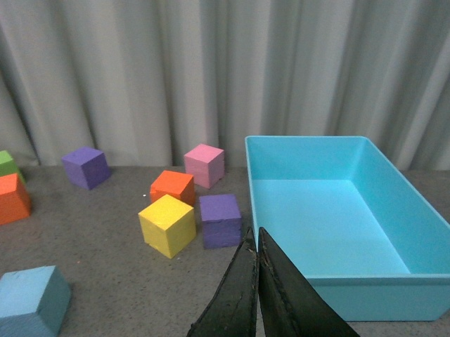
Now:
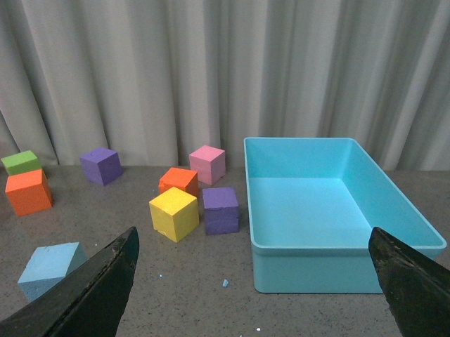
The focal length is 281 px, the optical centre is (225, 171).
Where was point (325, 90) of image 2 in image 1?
[335, 83]
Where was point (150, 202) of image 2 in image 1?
[140, 214]
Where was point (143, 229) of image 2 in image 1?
[133, 243]
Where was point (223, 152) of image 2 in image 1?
[221, 151]
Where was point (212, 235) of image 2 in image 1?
[211, 249]
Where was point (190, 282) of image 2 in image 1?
[187, 309]
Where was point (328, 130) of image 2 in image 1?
[335, 127]
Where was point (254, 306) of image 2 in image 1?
out of view
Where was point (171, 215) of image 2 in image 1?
[163, 230]
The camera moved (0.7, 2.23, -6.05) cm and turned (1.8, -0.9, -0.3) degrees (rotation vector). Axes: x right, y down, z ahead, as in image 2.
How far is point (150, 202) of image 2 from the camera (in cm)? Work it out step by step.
Match in image 1: (140, 214)
Lens distortion: small
Without the rotation = (140, 214) rotated by (-1.8, 0.9, 0.3) degrees = (144, 222)
Shift in y = 222 - 202 = 20 px
Pixels from centre = 222 - 171 = 51 px
Depth = (focal length * move down - pixels from centre * move ahead) / shift = (281 * 2.23 - 51 * (-6.05)) / 20 = (626.63 - (-308.55)) / 20 = 935.18 / 20 = 46.8 cm
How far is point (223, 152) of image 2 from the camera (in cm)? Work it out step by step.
Match in image 1: (221, 151)
Lens distortion: small
Without the rotation = (221, 151) rotated by (-1.8, 0.9, 0.3) degrees = (225, 160)
Shift in y = 160 - 152 = 8 px, too small to triangulate
Estimated depth: about 64.4 cm
